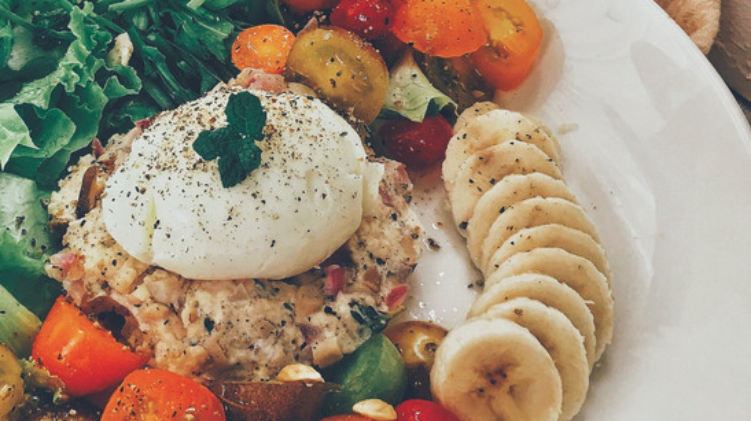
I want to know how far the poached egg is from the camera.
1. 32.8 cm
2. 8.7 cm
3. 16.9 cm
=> 1
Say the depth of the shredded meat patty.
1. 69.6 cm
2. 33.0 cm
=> 2
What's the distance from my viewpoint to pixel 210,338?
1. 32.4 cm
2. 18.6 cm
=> 1
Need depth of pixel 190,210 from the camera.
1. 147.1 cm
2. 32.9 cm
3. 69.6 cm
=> 2
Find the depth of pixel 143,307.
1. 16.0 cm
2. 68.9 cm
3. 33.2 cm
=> 3
